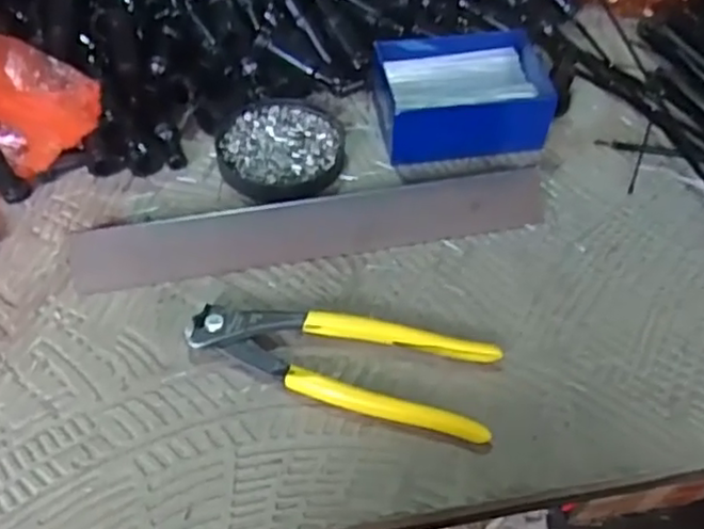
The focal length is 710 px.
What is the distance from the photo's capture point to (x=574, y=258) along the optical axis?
43.7 centimetres

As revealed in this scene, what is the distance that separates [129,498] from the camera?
33.5 centimetres

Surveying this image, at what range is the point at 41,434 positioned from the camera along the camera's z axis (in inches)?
14.01

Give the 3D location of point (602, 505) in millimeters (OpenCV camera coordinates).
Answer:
(397, 381, 1125)

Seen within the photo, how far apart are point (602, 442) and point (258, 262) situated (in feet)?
0.701

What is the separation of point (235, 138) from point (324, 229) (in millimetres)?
109

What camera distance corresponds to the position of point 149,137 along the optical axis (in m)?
0.473

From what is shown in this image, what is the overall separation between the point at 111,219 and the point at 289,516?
224 millimetres

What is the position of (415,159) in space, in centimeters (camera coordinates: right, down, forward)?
(4.3, -7.2, 48.3)

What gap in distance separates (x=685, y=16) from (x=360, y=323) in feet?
1.272

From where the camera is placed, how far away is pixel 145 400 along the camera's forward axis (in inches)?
14.46

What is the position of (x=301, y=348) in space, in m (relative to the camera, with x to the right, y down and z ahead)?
(-0.028, 0.046, 0.389)

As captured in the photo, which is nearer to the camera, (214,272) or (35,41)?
(214,272)

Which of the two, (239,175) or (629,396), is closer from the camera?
(629,396)

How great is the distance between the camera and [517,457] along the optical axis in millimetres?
351

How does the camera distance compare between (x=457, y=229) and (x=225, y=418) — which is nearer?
(x=225, y=418)

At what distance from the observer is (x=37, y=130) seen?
388 mm

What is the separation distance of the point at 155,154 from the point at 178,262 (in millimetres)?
99

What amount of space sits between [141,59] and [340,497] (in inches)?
12.65

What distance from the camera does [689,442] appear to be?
1.182 ft

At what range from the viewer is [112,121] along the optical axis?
0.446 meters

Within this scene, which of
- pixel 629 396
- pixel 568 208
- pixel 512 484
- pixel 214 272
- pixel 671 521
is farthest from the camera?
pixel 671 521

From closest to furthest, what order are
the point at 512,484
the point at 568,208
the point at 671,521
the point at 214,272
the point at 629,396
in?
1. the point at 512,484
2. the point at 629,396
3. the point at 214,272
4. the point at 568,208
5. the point at 671,521
